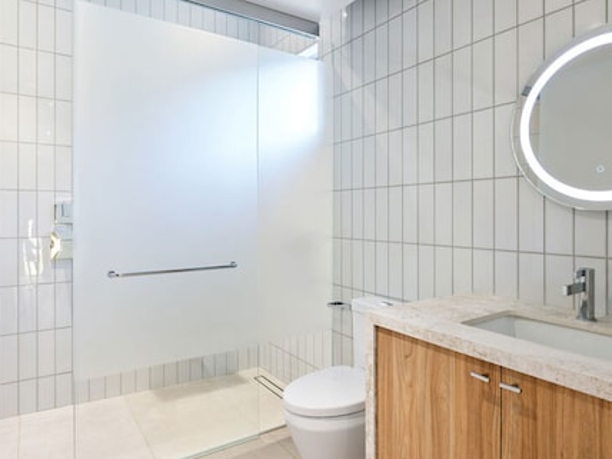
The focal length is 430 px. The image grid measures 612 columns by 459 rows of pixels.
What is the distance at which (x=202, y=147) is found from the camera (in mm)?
2042

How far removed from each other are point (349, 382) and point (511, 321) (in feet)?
2.48

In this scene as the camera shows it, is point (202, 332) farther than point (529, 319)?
Yes

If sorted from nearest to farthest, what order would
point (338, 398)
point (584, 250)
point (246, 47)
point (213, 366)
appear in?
point (584, 250) → point (338, 398) → point (246, 47) → point (213, 366)

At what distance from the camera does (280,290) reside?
2385 mm

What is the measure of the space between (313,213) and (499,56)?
1.24m

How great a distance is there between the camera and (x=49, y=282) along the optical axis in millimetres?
2513

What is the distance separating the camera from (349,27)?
242 centimetres

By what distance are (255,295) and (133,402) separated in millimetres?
1036

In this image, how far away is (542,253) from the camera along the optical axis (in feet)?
5.31

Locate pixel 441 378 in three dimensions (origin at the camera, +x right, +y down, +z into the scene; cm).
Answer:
(40, 44, 130)

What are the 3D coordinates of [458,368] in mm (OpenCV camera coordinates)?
(430, 392, 1259)

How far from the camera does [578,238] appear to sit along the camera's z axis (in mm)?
1521

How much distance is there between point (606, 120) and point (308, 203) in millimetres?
1453

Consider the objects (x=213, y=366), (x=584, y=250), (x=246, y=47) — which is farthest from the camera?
(x=213, y=366)

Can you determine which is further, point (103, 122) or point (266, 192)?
point (266, 192)

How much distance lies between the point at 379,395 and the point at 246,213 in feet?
3.63

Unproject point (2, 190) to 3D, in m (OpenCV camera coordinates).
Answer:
(-1.71, -0.22, 2.36)

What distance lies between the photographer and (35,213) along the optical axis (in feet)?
8.04

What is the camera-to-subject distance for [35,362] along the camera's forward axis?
2.49 meters

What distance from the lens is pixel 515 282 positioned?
1706 millimetres

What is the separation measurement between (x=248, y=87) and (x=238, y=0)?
18.7 inches

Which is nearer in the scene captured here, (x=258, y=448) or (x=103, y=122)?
(x=103, y=122)
